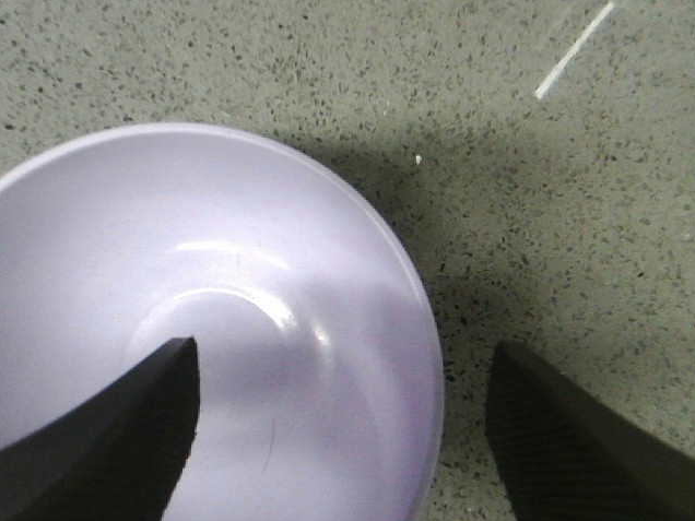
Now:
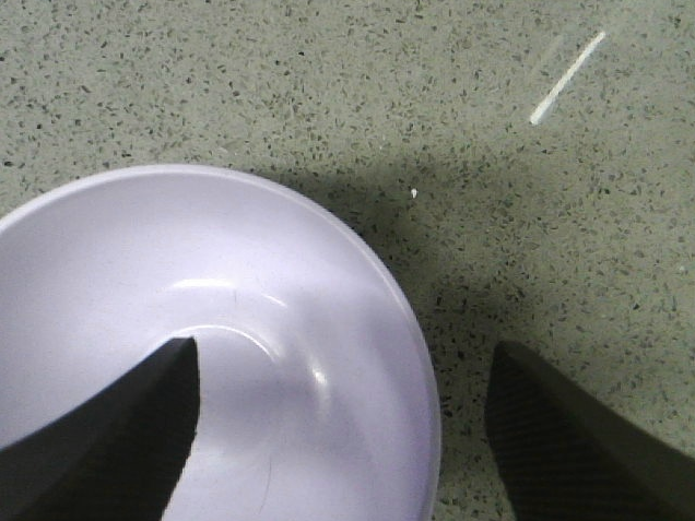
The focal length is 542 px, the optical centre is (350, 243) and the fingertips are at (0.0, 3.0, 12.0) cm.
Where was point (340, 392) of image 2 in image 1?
[343, 356]
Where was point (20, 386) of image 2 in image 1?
[19, 350]
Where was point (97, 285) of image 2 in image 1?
[98, 247]
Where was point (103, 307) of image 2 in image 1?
[104, 270]
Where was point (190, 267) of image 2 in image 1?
[193, 229]
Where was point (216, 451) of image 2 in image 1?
[220, 413]
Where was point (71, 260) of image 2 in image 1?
[73, 220]
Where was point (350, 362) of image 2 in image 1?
[354, 326]
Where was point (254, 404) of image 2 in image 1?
[257, 367]
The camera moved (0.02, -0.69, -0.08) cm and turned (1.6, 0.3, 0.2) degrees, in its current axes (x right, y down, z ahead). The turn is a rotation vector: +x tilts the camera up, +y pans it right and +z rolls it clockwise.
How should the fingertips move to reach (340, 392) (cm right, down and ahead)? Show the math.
In image 1: (343, 356)
Lens distortion: small
Without the rotation = (343, 356) rotated by (-1.6, -0.3, -0.2) degrees = (341, 372)
Parallax in y = 372 - 392 = -20 px
Pixels from centre = 372 - 243 = 129 px
Depth = (focal length · move down - pixels from centre · move ahead) / parallax = (542 · (-0.69) - 129 · (-0.08)) / (-20) = (-373.98 - (-10.32)) / (-20) = -363.66 / (-20) = 18.2 cm
Right of the camera = (x - centre x) · depth / focal length = (340 - 350) · 18.2 / 542 = -0.3 cm
Down from the camera = (y - centre y) · depth / focal length = (392 - 243) · 18.2 / 542 = 5.0 cm
From the fingertips = (right, down, depth) - fingertips = (-0.3, 5.0, 18.2) - (0.0, 3.0, 12.0) = (-0.3, 2.0, 6.2) cm
Between the fingers? no
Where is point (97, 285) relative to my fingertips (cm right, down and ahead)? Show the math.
In image 1: (98, 247)
Lens distortion: small
Without the rotation = (98, 247) rotated by (-1.6, -0.3, -0.2) degrees = (94, 263)
Parallax in y = 263 - 285 = -22 px
Pixels from centre = 263 - 243 = 20 px
Depth = (focal length · move down - pixels from centre · move ahead) / parallax = (542 · (-0.69) - 20 · (-0.08)) / (-22) = (-373.98 - (-1.6)) / (-22) = -372.38 / (-22) = 16.9 cm
Right of the camera = (x - centre x) · depth / focal length = (97 - 350) · 16.9 / 542 = -7.9 cm
Down from the camera = (y - centre y) · depth / focal length = (285 - 243) · 16.9 / 542 = 1.3 cm
From the fingertips = (right, down, depth) - fingertips = (-7.9, 1.3, 16.9) - (0.0, 3.0, 12.0) = (-7.9, -1.7, 4.9) cm
Between the fingers? no
